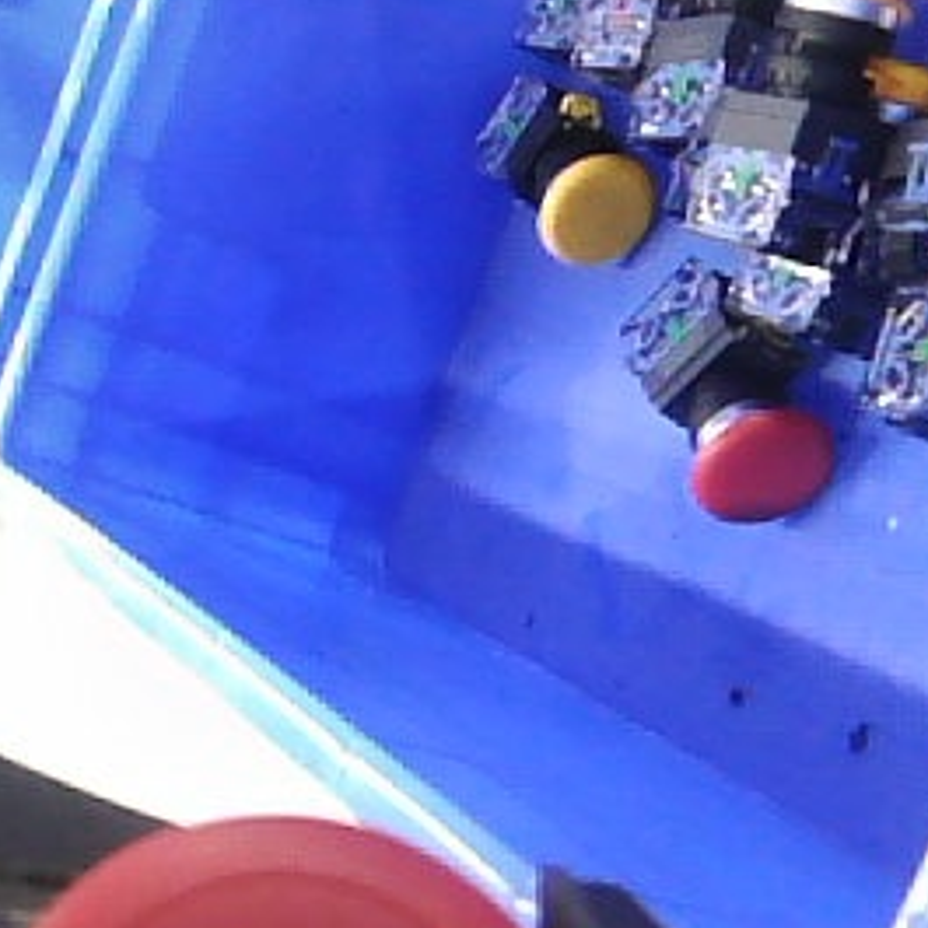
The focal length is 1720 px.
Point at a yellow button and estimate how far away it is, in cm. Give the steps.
Position in the image: (597, 208)
Edges: (598, 155), (598, 264)
Apparent size = 264 - 155 = 109 px
Physical size ≈ 3.5 cm
Distance = focal length · physical size / apparent size = 1720 · 3.5 / 109 = 55.2 cm
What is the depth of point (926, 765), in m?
0.420
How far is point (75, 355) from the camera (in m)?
0.583
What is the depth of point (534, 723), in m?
0.461
